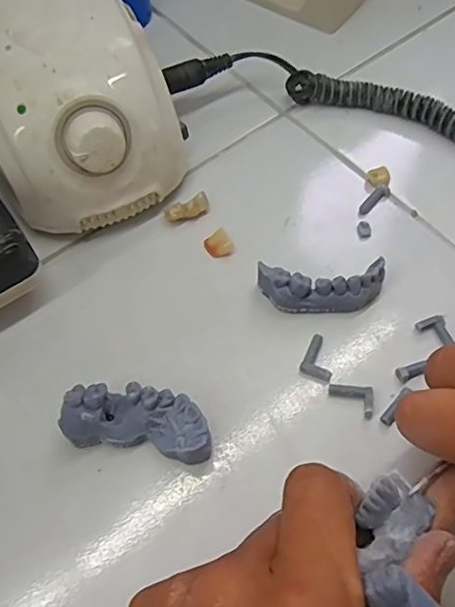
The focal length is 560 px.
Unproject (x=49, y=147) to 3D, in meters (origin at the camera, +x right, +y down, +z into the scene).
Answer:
(-0.090, -0.078, 0.281)

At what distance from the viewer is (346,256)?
1.018 ft

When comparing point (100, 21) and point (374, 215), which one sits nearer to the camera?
point (100, 21)

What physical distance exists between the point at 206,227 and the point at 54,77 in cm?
11.0

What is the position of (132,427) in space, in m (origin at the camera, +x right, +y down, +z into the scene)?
(-0.043, 0.056, 0.254)

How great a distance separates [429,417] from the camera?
0.21 metres

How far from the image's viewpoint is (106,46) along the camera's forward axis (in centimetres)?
28.6

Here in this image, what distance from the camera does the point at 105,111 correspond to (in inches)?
11.01

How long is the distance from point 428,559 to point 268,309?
0.14m

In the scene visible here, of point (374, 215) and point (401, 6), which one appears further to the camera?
point (401, 6)

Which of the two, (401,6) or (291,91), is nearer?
(291,91)

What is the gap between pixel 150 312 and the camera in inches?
11.66

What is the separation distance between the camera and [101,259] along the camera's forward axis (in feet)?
1.02

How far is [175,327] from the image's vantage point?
29.2cm

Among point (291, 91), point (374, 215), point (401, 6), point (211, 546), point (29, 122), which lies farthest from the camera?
point (401, 6)

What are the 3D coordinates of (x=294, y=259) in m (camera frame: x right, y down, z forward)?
(0.037, -0.024, 0.310)

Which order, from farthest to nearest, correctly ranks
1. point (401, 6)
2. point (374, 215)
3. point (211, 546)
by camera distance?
point (401, 6), point (374, 215), point (211, 546)

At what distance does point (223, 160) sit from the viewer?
13.74 inches

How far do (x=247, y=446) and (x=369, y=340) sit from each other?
3.24 inches

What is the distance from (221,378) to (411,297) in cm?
10.8

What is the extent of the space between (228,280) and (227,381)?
0.06m

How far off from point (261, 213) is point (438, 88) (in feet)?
1.56

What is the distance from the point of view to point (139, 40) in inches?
11.90
